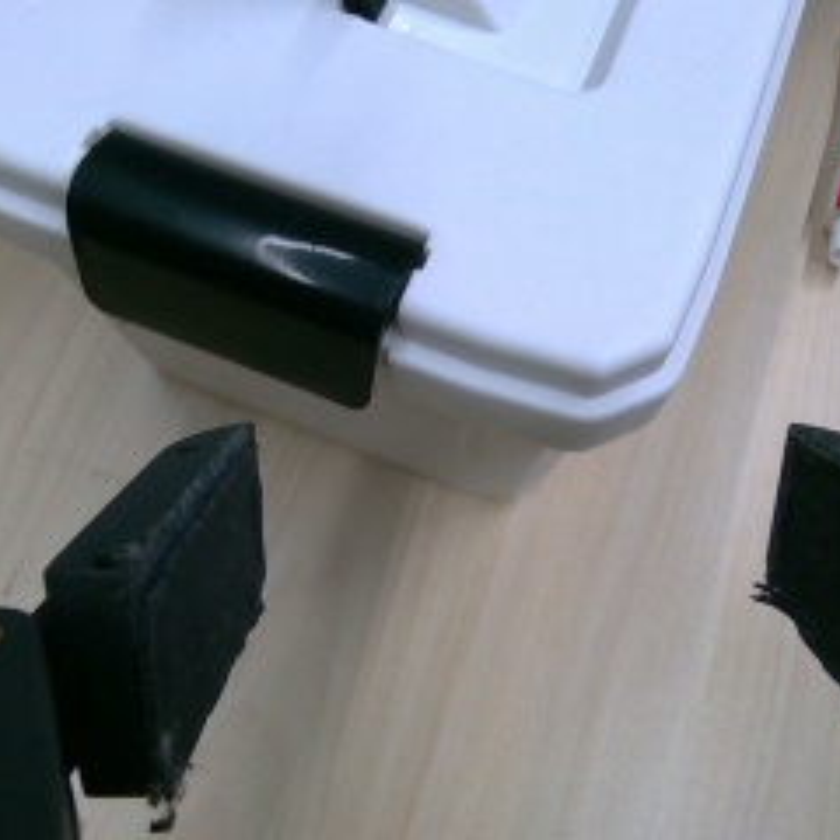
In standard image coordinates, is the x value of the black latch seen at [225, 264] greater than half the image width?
No.
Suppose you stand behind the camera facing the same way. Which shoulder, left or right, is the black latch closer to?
Left.
